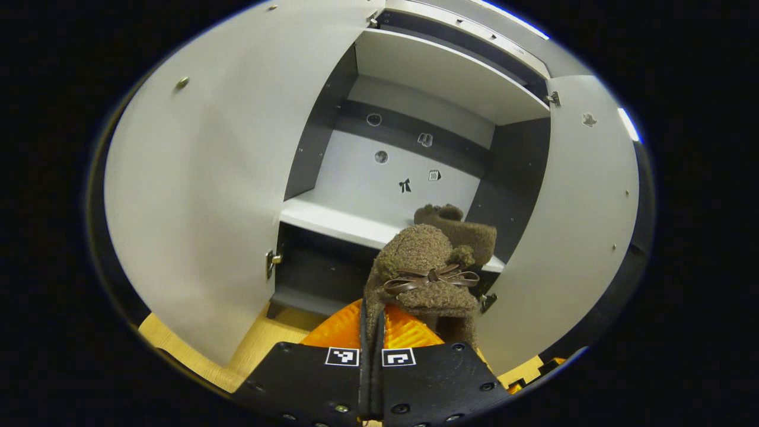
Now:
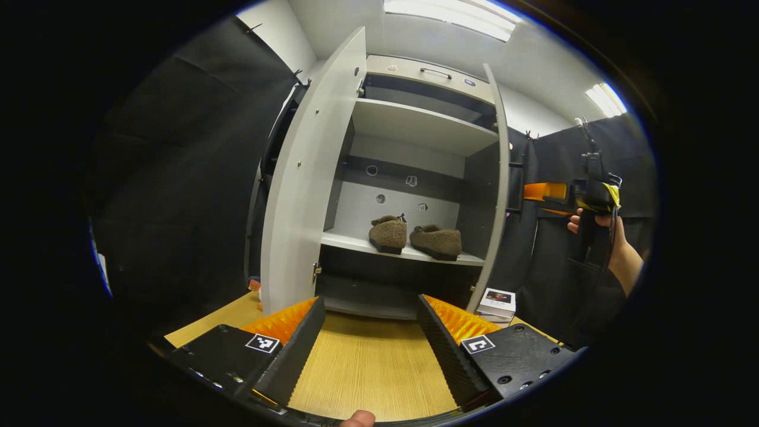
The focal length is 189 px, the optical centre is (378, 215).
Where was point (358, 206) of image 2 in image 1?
[350, 162]
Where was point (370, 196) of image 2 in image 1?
[368, 151]
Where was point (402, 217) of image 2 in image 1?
[405, 183]
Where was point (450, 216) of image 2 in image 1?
[467, 192]
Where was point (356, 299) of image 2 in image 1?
[331, 282]
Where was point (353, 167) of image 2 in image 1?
[349, 113]
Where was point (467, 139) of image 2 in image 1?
[509, 104]
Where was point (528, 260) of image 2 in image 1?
hidden
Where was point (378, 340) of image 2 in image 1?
hidden
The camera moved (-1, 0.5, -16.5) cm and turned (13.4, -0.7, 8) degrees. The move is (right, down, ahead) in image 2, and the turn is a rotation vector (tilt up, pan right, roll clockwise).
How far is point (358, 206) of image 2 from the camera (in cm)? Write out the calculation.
In image 1: (350, 162)
Lens distortion: too large to triangulate
Depth ≈ 75.1 cm
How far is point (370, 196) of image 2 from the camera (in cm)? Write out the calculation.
In image 1: (368, 151)
Lens distortion: too large to triangulate
Depth ≈ 74.9 cm
